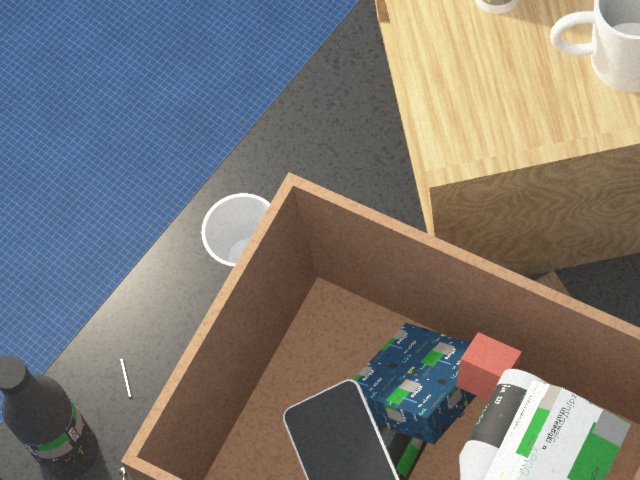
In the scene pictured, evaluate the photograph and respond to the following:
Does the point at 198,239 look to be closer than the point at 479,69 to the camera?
No

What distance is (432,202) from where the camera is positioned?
164.5cm

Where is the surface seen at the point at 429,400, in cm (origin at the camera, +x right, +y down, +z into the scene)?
(9.8, 14.4, 166.9)

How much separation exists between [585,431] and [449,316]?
29.1 centimetres

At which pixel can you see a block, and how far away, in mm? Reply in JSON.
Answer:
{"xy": [485, 365], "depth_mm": 1645}

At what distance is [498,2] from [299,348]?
40.5cm

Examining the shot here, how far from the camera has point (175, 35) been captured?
9.388 feet

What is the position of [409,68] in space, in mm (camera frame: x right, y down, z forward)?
(80, -153, 1666)

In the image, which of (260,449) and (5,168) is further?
(5,168)

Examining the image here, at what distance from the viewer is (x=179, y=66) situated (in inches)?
111.77

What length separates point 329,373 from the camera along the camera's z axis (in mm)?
1821

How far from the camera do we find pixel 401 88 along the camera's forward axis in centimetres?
192.2

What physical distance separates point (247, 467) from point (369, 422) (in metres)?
0.168

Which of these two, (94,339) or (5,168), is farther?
(5,168)

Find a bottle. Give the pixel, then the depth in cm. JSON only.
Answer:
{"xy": [46, 421], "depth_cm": 167.2}

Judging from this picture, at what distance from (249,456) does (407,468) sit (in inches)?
6.45

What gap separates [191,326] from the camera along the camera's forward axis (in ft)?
6.097

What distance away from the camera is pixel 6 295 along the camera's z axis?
271.6 cm

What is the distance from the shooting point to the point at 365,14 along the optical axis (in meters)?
1.980
